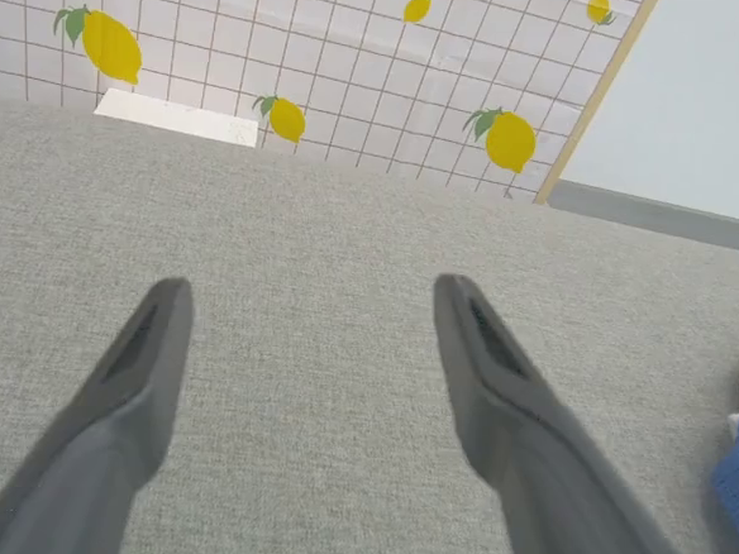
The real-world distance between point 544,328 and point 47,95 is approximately 79.2 centimetres.
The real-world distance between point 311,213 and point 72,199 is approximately 12.8 centimetres.
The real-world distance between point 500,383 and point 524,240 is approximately 31.0 centimetres.
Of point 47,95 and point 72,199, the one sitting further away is point 47,95.
